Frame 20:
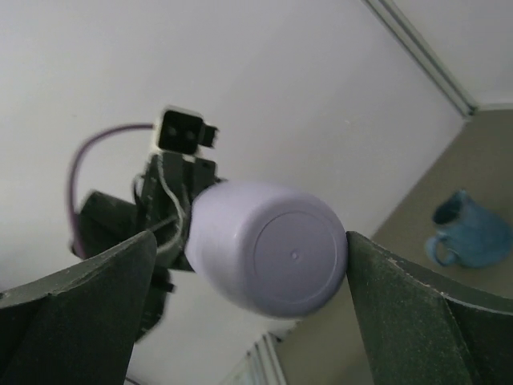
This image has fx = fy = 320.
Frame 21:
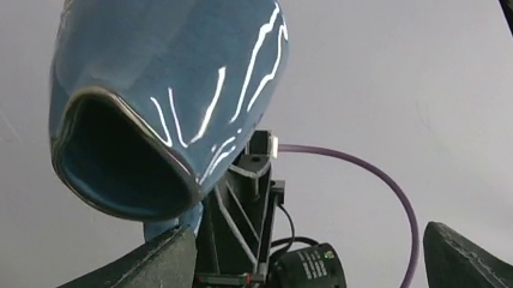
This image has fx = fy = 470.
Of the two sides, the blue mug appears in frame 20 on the right.
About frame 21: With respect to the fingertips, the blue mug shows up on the left side of the frame.
